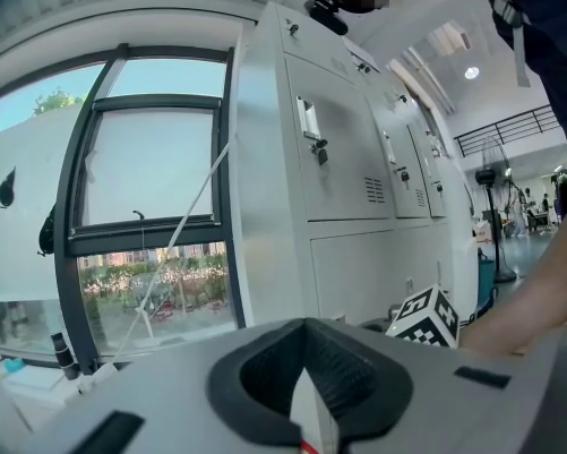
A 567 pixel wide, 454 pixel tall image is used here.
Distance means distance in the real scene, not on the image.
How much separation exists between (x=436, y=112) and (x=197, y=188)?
6.640m

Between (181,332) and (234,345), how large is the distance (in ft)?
3.169

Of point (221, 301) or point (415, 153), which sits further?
point (221, 301)

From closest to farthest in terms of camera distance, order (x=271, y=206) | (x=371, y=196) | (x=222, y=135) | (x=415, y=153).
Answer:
(x=271, y=206)
(x=371, y=196)
(x=415, y=153)
(x=222, y=135)

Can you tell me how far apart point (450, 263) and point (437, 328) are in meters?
0.805

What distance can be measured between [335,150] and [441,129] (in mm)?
6129

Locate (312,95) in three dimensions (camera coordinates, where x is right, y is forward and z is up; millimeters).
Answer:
(60, 338, 304)

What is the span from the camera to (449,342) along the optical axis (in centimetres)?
11.1

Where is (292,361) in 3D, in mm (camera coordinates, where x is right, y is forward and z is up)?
(4, 86, -81)

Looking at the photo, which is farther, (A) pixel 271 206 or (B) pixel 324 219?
(A) pixel 271 206

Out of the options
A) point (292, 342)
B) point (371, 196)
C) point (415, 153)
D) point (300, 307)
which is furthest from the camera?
point (415, 153)

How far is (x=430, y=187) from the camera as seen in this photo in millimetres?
544

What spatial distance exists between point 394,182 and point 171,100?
4.228 feet

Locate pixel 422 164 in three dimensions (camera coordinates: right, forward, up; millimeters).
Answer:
(560, 548, 266)

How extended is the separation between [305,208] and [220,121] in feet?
3.377

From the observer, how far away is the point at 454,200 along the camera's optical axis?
63.1 centimetres

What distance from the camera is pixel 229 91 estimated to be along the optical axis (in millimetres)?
1011

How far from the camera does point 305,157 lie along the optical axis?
0.297 m

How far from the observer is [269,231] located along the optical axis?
13.03 inches

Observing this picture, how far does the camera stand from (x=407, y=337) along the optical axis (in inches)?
5.67

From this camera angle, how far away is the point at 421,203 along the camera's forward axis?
490 millimetres

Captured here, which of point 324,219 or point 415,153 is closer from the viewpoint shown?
point 324,219

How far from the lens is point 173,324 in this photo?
73.4 cm
